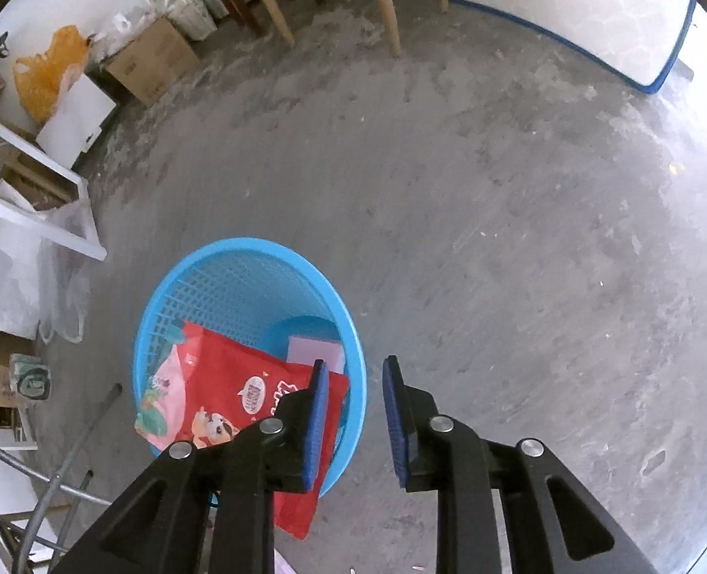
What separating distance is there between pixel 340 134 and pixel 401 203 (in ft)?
0.67

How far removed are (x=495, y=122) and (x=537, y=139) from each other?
0.09m

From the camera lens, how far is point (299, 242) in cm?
49.5

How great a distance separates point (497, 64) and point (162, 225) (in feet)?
2.87

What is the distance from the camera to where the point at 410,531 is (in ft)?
1.13

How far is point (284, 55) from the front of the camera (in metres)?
0.67

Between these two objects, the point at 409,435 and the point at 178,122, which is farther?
the point at 178,122

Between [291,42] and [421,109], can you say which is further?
[291,42]

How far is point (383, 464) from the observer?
1.253ft

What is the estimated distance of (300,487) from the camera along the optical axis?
0.209 ft

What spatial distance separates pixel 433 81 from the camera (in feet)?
1.73

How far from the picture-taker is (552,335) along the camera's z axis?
36.8 centimetres

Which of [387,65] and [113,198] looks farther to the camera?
[113,198]

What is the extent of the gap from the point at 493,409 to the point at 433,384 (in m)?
0.10

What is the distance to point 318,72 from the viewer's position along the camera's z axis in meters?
0.61

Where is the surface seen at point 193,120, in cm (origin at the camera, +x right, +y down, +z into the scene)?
(-45.9, -48.3, 68.6)

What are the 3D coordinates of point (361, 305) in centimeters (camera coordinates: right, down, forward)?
(1.1, 2.7, 44.4)
